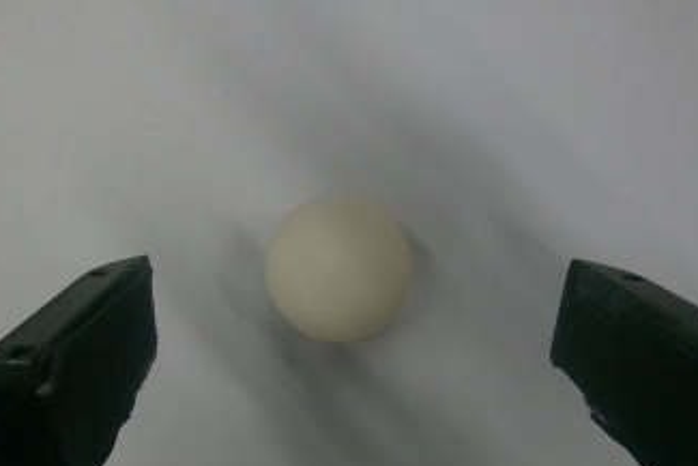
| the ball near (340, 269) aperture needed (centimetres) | 4 |
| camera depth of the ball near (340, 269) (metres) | 0.12 |
